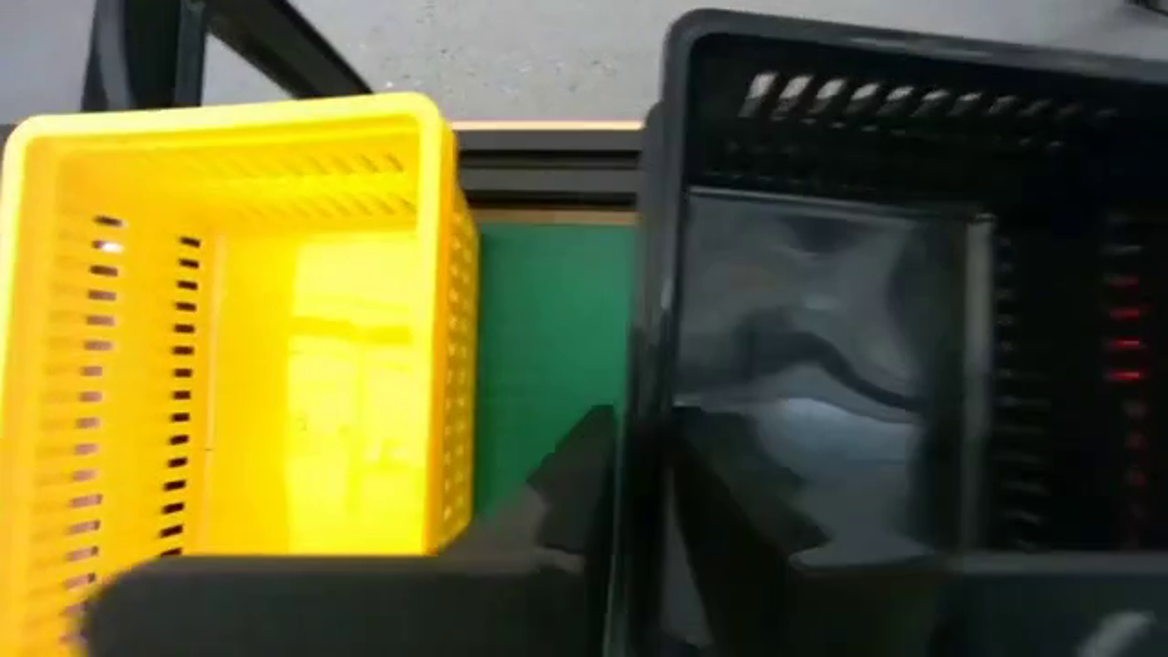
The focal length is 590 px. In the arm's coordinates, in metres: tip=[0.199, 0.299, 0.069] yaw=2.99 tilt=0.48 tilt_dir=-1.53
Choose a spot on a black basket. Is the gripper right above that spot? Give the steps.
Black basket: at (823, 382)
Spot straight below the gripper: (643, 437)
Offset right in the image ≈ 0.051 m
Offset up in the image ≈ 0.012 m
Image right, in the arm's axes = (cos(yaw), sin(yaw)) = (cos(2.99), sin(2.99)) = (-0.989, 0.151)
Image up, in the arm's axes = (-sin(yaw), cos(yaw)) = (-0.151, -0.989)
Move = offset right × image right + offset up × image up = 0.051 × (-0.989, 0.151) + 0.012 × (-0.151, -0.989) = (-0.052, -0.004) m
Goal = tip + move = (0.199, 0.299) + (-0.052, -0.004) = (0.147, 0.295) m
Length of the move = √((-0.052)² + (-0.004)²) = 0.052 m
Lined up (within 0.02 m)? 0.052 ≥ 0.02, so no
